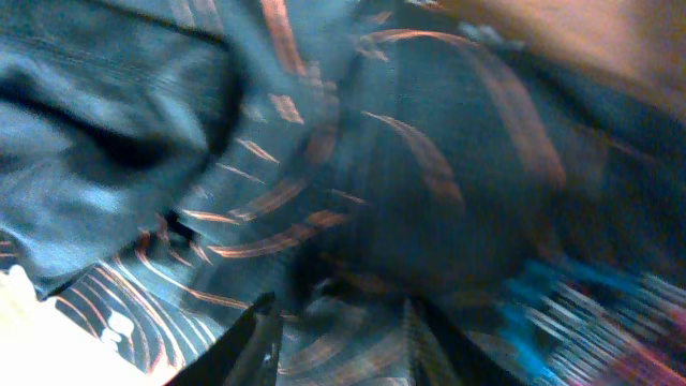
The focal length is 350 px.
1. Based on this photo, what's the distance between point (45, 341) and point (46, 344) (meters)? Just the number.
0.002
2. What's the z-distance of point (128, 26) from the camera (meters)? Just the number.
0.104
3. What depth does the camera see point (46, 344) at (meters)? Just the number.
0.180
4. Estimate the camera's range to point (45, 341). Give it in meters. Just the number.
0.180
5. From the viewpoint of this shot, is point (202, 119) under 0.2 metres away?
Yes
6. the depth at point (292, 199) (meters)? Just the number.
0.103
7. How far is point (623, 181) from where the picture was taken (meters)? Just the number.
0.080
